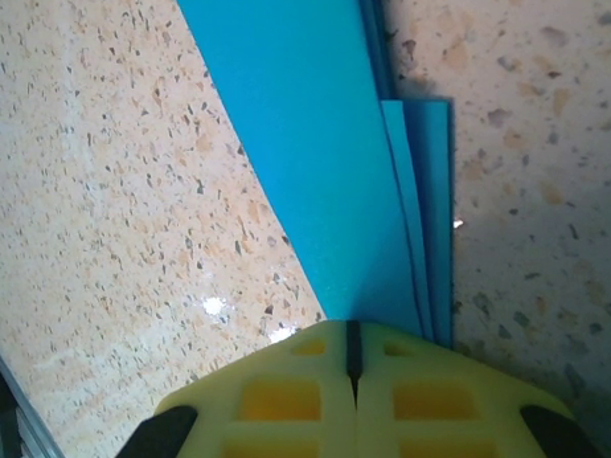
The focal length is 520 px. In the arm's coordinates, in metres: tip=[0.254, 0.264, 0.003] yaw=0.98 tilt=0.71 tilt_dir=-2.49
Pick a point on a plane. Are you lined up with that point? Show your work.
Plane: at (270, 20)
Spot straight below the gripper: (365, 345)
Gap right in the image ~ -0.016 m
Gap up in the image ~ 0.058 m
Image right, in the arm's axes = (cos(yaw), sin(yaw)) = (cos(0.98), sin(0.98)) = (0.557, 0.830)
Image up, in the arm's axes = (-sin(yaw), cos(yaw)) = (-0.830, 0.557)
Move = gap right * image right + gap up * image up = -0.016 * (0.557, 0.830) + 0.058 * (-0.830, 0.557) = (-0.057, 0.019) m
New position = tip + move = (0.254, 0.264) + (-0.057, 0.019) = (0.197, 0.283) m
Length of the move = sqrt((-0.057)**2 + 0.019**2) = 0.060 m
Lined up (within 0.02 m)? 0.060 >= 0.02, so no
